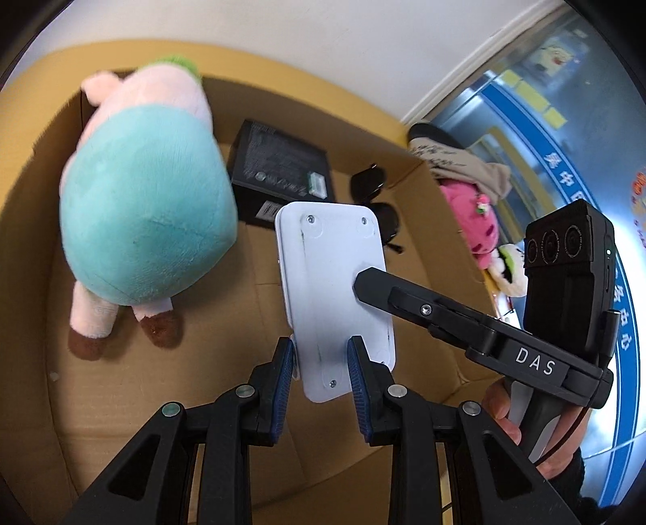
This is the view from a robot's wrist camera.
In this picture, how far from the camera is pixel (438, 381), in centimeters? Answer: 26.3 centimeters.
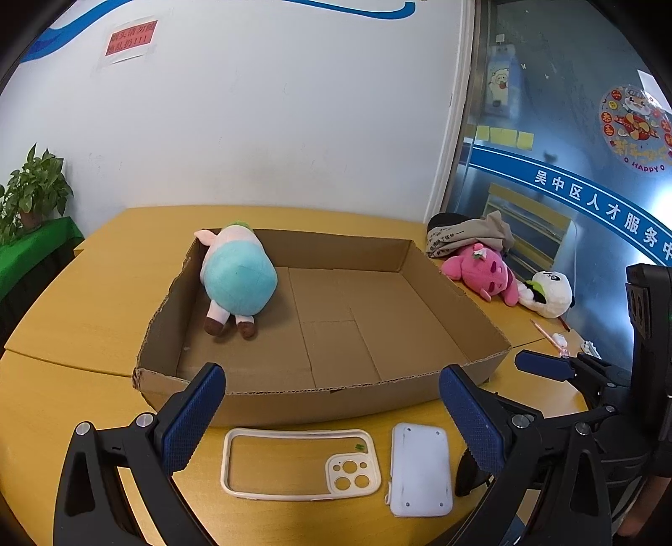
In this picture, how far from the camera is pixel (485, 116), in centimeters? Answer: 81.1 centimeters.
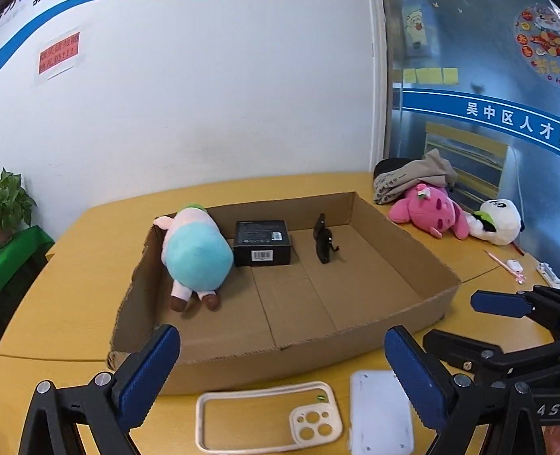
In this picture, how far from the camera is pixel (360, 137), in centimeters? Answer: 106.3 centimeters.
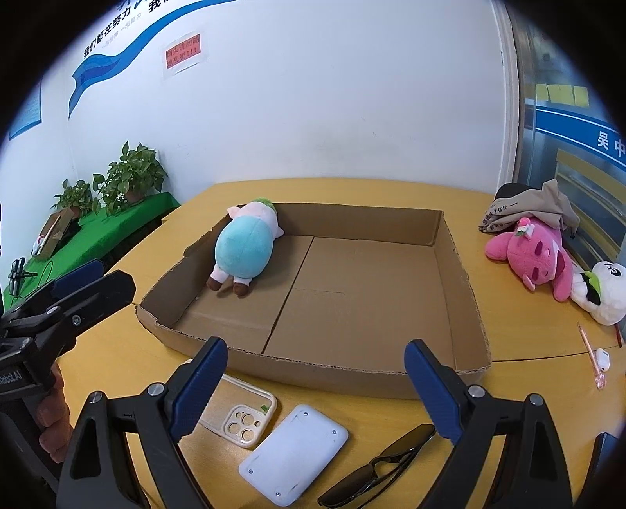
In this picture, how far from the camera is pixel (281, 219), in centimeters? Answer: 51.7 centimeters.
